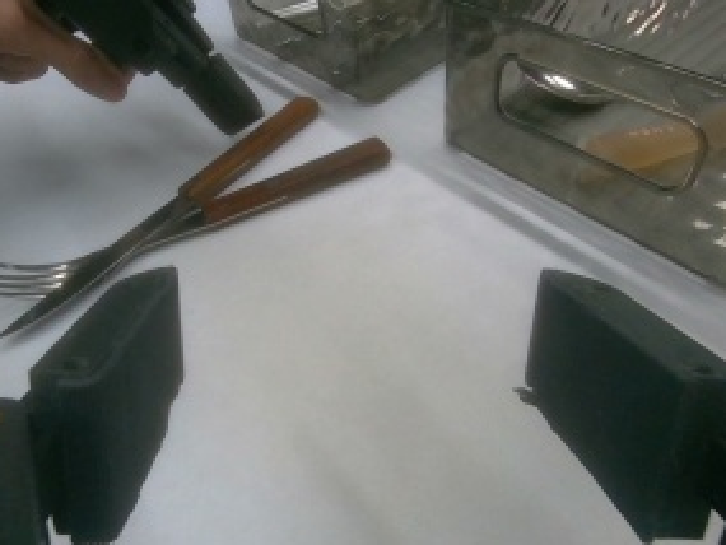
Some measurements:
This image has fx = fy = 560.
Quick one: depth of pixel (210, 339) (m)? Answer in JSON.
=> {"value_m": 0.22}
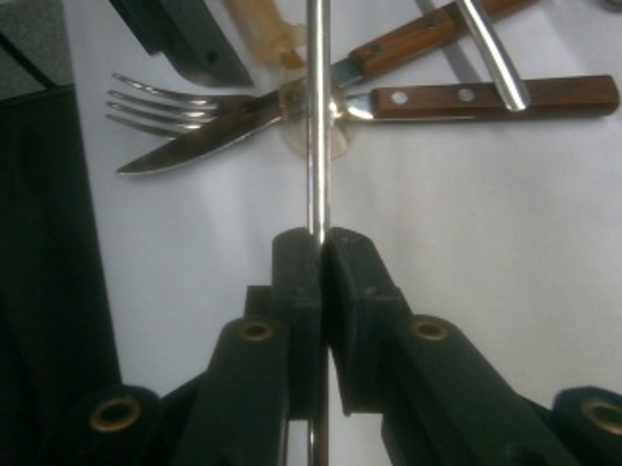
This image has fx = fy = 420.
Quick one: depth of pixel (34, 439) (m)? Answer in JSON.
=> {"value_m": 0.18}
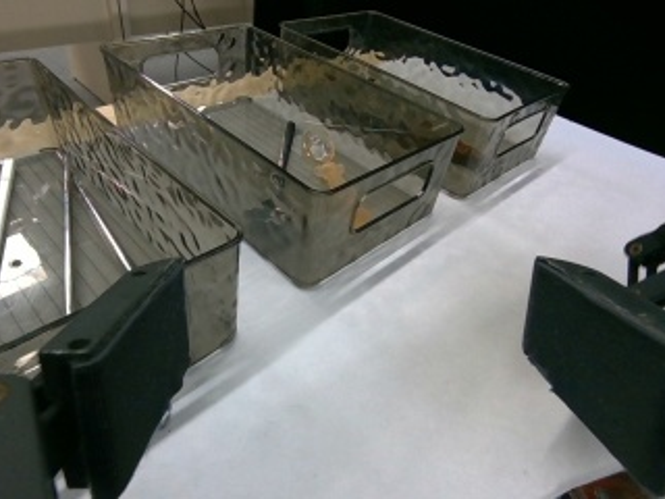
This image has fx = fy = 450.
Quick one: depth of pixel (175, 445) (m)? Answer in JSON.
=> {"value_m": 0.21}
